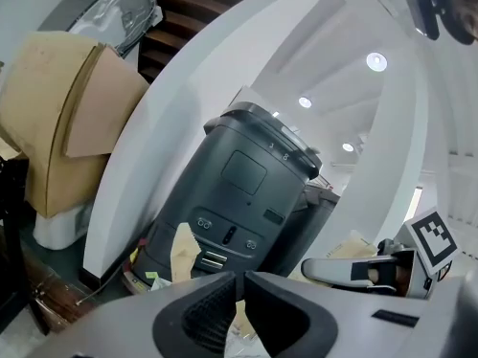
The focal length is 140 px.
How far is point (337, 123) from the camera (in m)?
4.633
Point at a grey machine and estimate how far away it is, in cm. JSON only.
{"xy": [246, 185], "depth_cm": 55.9}
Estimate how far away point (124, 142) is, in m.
0.362
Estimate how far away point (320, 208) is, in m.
0.854
